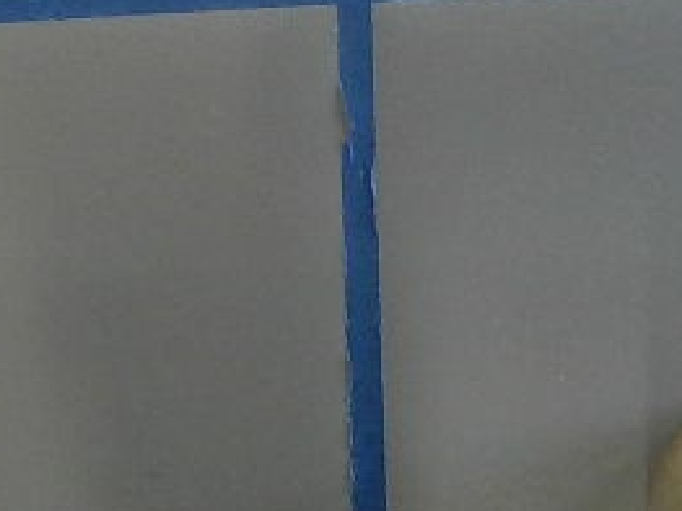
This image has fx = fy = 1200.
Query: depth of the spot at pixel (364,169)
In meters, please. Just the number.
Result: 0.342
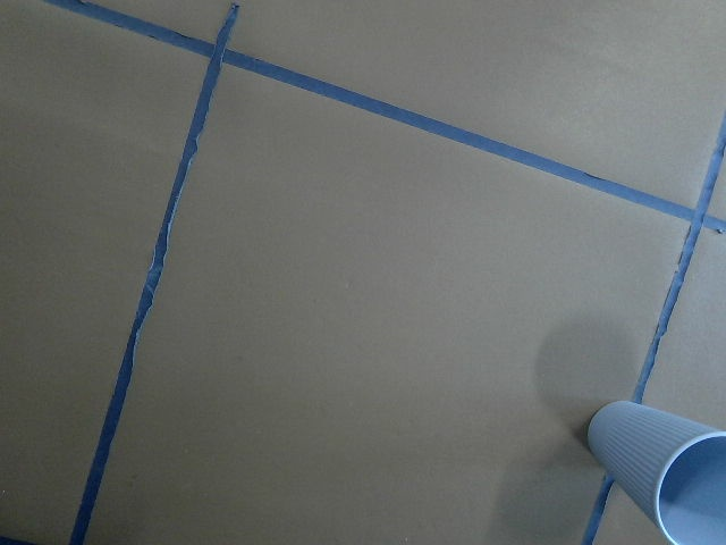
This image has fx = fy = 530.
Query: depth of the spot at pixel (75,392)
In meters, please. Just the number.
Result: 0.392
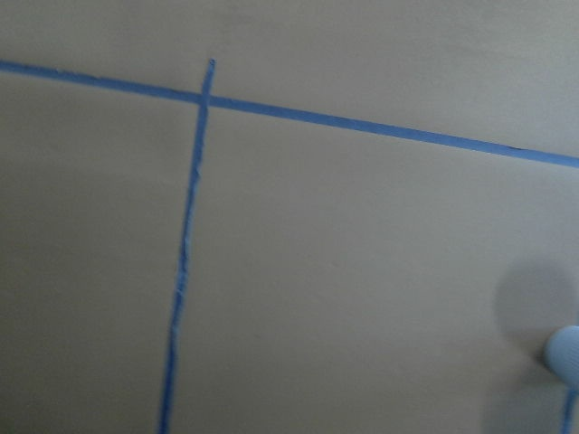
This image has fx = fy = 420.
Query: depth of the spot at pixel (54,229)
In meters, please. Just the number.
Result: 0.391
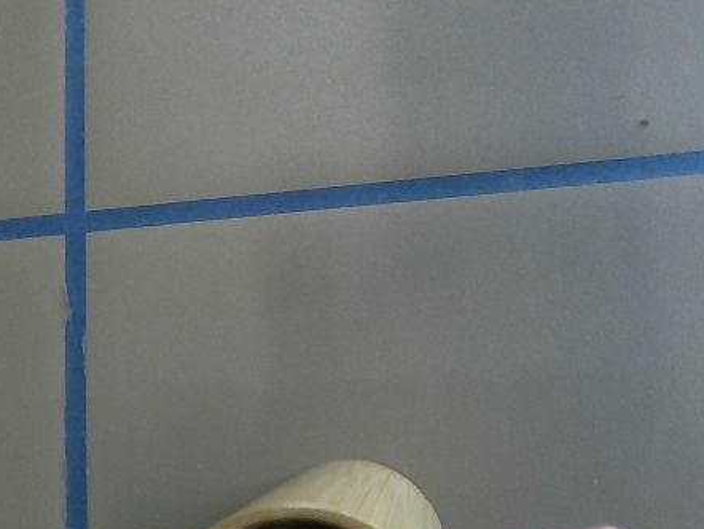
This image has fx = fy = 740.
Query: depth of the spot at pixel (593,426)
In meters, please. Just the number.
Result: 0.310
